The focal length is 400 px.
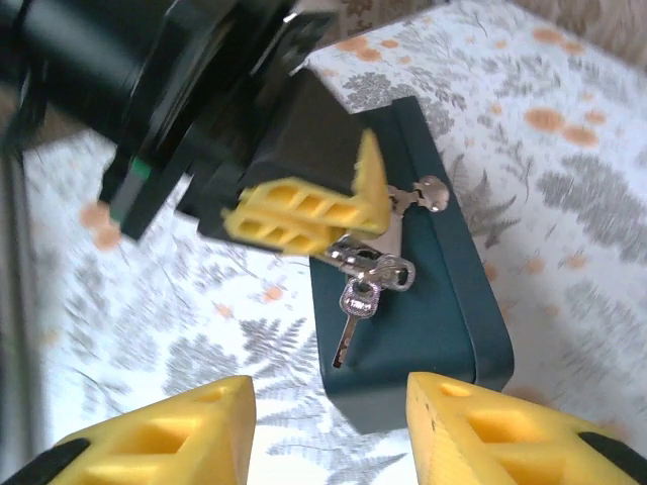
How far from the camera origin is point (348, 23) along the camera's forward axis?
0.64 meters

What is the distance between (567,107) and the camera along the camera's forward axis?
44.7cm

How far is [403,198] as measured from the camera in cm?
19.4

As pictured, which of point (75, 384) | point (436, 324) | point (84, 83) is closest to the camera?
point (84, 83)

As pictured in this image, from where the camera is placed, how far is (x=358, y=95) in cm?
48.9

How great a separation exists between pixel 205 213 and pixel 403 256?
88mm

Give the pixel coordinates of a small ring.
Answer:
(358,267)

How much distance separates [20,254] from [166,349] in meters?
0.20

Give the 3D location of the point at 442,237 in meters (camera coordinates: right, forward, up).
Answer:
(0.052, 0.179, 0.002)

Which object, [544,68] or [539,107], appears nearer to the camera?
[539,107]

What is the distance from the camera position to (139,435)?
0.226 feet

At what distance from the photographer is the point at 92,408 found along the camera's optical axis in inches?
11.71

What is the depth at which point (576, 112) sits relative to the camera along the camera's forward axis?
441 millimetres

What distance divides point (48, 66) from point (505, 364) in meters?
0.18

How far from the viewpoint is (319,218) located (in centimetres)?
14.8

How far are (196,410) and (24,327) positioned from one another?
14.30 inches

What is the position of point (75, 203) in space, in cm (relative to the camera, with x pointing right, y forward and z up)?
(-27.2, 42.3, 4.2)

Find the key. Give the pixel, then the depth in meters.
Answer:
[352, 315], 0.152 meters

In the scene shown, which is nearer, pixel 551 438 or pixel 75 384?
pixel 551 438
